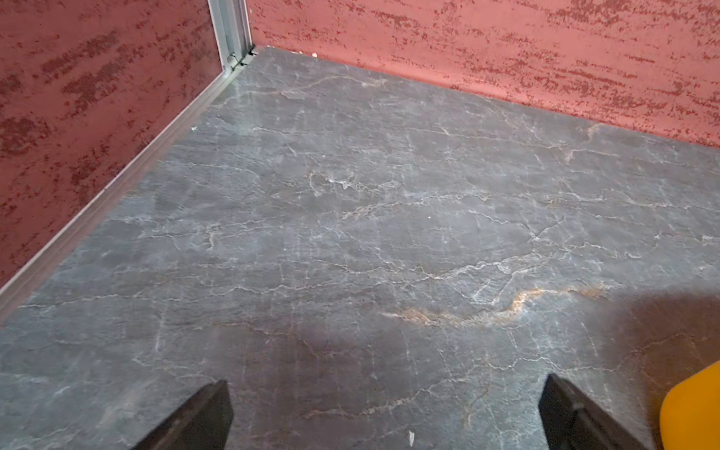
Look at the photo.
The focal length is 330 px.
> How long would a straight line from point [457, 303] to point [517, 254] be? Report lengths in centimetres. A rough figure will do. Return JSON.
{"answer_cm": 7}
> depth check: point [457, 303] beyond point [690, 180]? Return JSON.
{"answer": false}
> What depth would a depth sensor at the camera report for point [517, 254]? Report lengths in centimetres. A rough figure will do. Return JSON.
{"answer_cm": 26}
> Which is more close to camera, point [389, 10] or point [464, 286]? Return JSON.
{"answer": "point [464, 286]"}
> Let me know the depth of point [153, 225]. Report lengths in centimetres. A rough figure will do. Return JSON.
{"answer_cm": 25}
